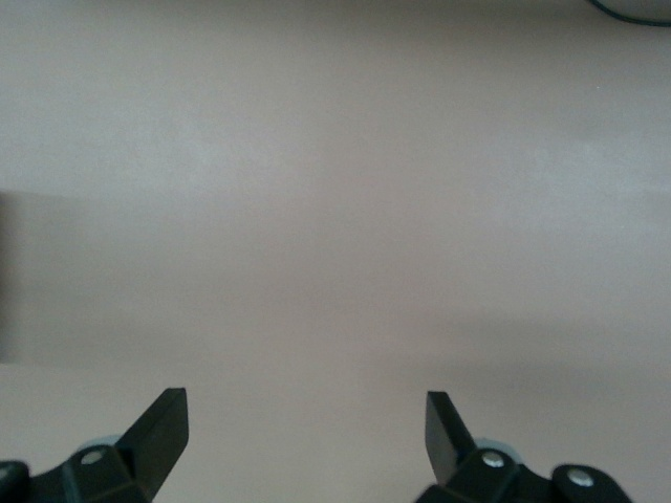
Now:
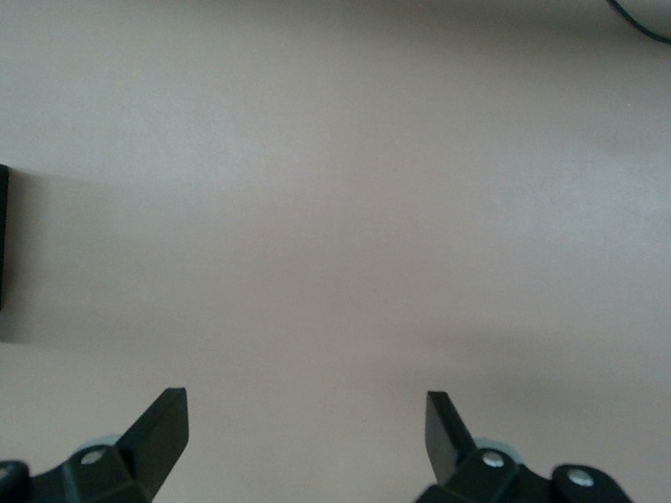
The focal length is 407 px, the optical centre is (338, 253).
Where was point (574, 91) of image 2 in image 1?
[541, 77]
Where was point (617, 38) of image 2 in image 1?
[581, 20]
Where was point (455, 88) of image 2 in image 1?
[421, 81]
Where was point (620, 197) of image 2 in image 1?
[594, 181]
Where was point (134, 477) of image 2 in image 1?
on the gripper
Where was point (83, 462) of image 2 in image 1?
on the gripper
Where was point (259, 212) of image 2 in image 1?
[232, 217]
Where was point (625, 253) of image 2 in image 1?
[603, 237]
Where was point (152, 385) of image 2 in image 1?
[137, 396]
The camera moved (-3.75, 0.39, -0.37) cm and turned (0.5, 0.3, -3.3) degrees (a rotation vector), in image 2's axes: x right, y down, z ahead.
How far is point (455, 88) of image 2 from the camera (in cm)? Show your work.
In image 1: (421, 81)
Lens distortion: small
Corrected for the turn = (421, 81) rotated by (-0.5, -0.3, 3.3) degrees = (428, 90)
Disparity in x = 428 − 455 = -27 px
Pixels from centre = 428 − 338 = 90 px
Depth = (focal length × move right − pixels from centre × move ahead) ÷ disparity = (407 × (-3.75) − 90 × (-0.37)) ÷ (-27) = (-1526.25 − (-33.3)) ÷ (-27) = -1492.95 ÷ (-27) = 55.3 cm
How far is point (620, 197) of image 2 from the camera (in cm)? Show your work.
In image 1: (594, 181)
Lens distortion: small
Corrected for the turn = (594, 181) rotated by (-0.5, -0.3, 3.3) degrees = (594, 200)
Disparity in x = 594 − 620 = -26 px
Pixels from centre = 594 − 338 = 256 px
Depth = (focal length × move right − pixels from centre × move ahead) ÷ disparity = (407 × (-3.75) − 256 × (-0.37)) ÷ (-26) = (-1526.25 − (-94.72)) ÷ (-26) = -1431.53 ÷ (-26) = 55.1 cm
